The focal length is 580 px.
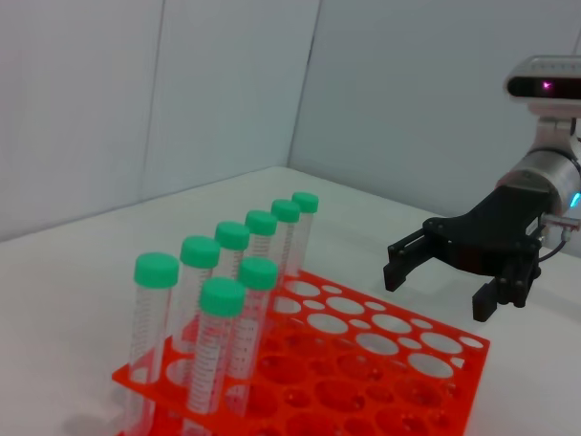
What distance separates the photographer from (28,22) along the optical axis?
1.607ft

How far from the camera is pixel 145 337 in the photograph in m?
0.290

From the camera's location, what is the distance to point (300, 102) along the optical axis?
3.283 feet

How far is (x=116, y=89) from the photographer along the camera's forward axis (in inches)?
23.81

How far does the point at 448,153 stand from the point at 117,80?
20.87 inches

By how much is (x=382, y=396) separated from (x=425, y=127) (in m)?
0.652

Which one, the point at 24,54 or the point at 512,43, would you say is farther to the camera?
the point at 512,43

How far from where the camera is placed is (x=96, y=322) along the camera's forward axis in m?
0.438

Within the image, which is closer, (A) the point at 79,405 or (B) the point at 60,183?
(A) the point at 79,405

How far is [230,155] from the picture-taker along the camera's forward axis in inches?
33.64

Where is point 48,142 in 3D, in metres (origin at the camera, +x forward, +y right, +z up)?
(0.548, -0.226, 0.070)

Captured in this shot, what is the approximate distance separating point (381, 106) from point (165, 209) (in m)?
0.423

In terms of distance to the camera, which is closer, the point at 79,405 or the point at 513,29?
the point at 79,405

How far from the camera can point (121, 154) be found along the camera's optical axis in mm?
644

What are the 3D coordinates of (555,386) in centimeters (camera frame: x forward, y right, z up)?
(49.0, 22.1, -14.1)

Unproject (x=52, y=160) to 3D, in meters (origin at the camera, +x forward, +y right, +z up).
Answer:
(0.558, -0.227, 0.055)

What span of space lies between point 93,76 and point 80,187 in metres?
0.114

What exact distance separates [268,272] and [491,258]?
0.224 metres

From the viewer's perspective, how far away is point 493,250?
1.465 feet

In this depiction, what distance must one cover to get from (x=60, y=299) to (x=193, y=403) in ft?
0.719

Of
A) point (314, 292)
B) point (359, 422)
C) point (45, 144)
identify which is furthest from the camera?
point (45, 144)

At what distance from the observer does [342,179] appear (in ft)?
3.275

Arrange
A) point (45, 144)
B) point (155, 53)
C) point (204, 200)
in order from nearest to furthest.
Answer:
point (45, 144), point (155, 53), point (204, 200)
